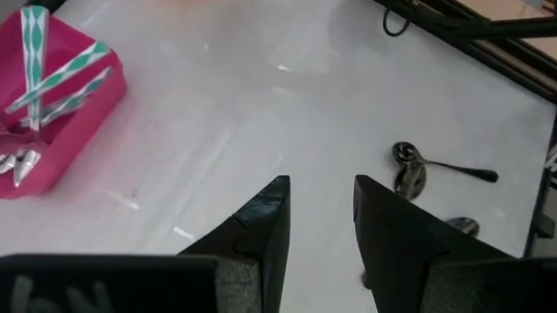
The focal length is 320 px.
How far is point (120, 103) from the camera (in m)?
0.407
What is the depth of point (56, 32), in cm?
36.1
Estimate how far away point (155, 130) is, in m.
0.406
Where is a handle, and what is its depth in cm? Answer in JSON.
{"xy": [98, 50], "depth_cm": 33.2}
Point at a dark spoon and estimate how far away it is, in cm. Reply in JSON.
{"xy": [405, 152], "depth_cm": 43.8}
